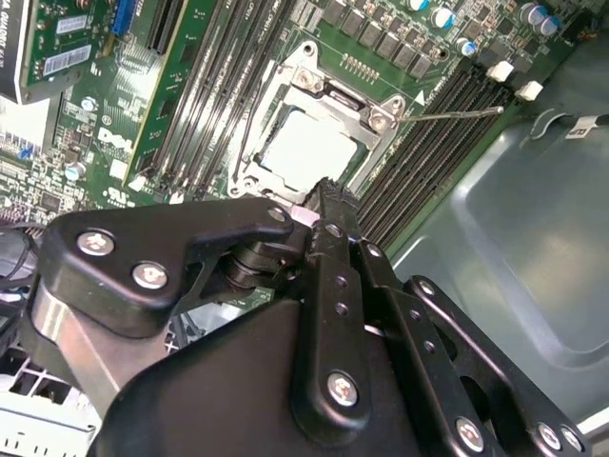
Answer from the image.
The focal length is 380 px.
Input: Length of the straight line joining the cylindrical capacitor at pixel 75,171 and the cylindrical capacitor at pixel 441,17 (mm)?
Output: I'd say 216 mm.
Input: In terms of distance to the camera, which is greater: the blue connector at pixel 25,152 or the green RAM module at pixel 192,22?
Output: The blue connector sits farther back.
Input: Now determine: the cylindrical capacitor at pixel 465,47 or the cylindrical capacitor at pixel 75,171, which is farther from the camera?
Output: The cylindrical capacitor at pixel 75,171 is deeper.
